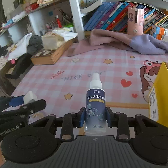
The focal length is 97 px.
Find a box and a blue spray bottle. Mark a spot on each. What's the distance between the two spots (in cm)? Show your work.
Box: at (165, 93), depth ≈ 14.2 cm
Blue spray bottle: at (95, 103), depth ≈ 13.0 cm
Gap in the image plane ≈ 12.9 cm
Depth gap = 14.2 - 13.0 = 1.2 cm
Total distance = √(gap in the image plane² + depth gap²) = √(12.9² + 1.2²) = 13.0 cm
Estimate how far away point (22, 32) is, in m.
0.746
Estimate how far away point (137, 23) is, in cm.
36.3
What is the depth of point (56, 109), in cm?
25.2
